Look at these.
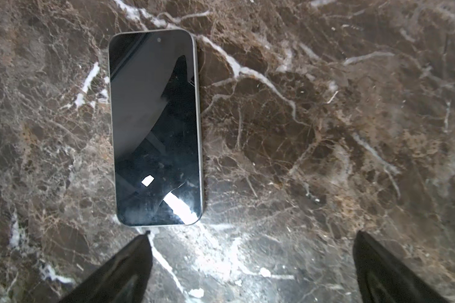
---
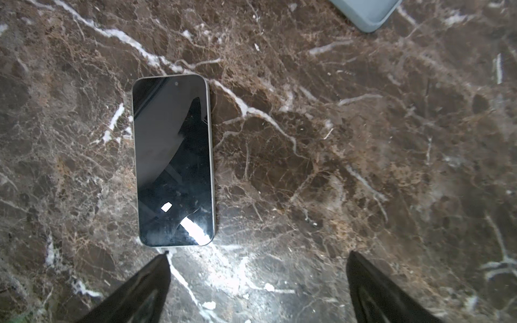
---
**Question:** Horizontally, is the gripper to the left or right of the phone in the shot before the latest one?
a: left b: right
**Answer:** b

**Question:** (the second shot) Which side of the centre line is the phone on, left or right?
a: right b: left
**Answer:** b

